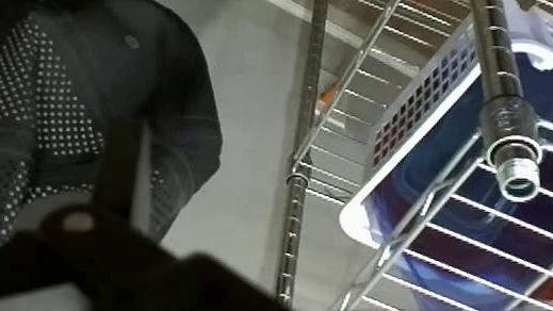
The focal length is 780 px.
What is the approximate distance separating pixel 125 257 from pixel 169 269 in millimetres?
12

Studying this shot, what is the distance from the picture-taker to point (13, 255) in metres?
0.12

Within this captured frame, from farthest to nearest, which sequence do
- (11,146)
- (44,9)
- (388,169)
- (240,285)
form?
(388,169) → (44,9) → (11,146) → (240,285)

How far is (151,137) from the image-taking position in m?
0.40

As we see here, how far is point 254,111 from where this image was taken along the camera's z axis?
1.25 meters

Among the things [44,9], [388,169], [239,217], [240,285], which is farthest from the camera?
[239,217]

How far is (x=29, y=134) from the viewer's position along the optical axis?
38.1 centimetres

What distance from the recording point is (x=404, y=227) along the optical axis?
21.71 inches

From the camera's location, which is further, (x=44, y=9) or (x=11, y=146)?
(x=44, y=9)

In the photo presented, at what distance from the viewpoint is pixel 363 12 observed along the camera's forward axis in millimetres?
1513

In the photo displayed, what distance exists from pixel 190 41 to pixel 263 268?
2.127ft

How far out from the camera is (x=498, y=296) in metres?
0.78

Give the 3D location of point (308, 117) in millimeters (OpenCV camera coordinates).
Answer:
(40, -49, 1002)

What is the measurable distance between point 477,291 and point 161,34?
0.47m

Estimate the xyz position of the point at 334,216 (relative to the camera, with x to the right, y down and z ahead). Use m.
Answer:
(0.082, 0.088, 1.161)

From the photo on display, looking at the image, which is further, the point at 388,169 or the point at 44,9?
the point at 388,169

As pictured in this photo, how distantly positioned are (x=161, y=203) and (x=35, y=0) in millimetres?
139

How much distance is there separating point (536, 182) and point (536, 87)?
24.9cm

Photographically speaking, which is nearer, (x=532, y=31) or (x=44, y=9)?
(x=44, y=9)

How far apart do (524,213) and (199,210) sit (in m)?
0.48

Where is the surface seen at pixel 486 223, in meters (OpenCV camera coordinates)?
(0.181, 0.057, 0.702)

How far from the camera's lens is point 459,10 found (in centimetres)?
150.1

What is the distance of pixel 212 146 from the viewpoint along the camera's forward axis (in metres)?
0.42
